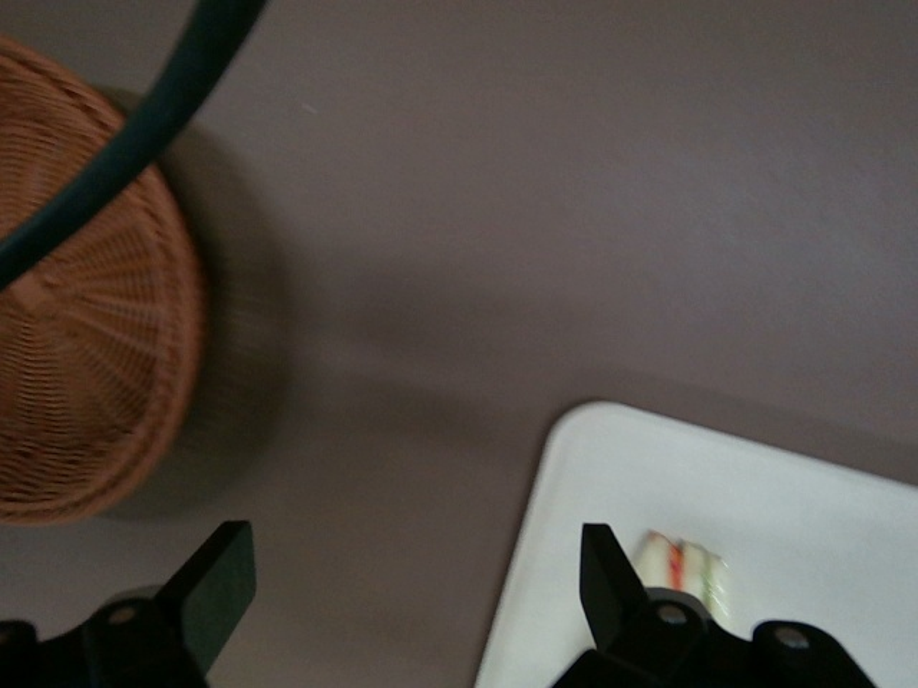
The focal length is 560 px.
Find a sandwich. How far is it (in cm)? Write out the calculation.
Position in the image: (687, 566)
Opposite edges: (636, 549), (726, 591)
Apparent size = sqrt((726 - 636)^2 + (591 - 549)^2) = 99 px
Real size: about 5.8 cm
Distance = focal length * real size / apparent size = 560 * 5.8 / 99 = 32.8 cm
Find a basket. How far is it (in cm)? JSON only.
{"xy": [79, 328], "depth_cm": 36.3}
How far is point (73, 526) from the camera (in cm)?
41.6
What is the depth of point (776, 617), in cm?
32.8
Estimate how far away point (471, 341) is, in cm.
33.4
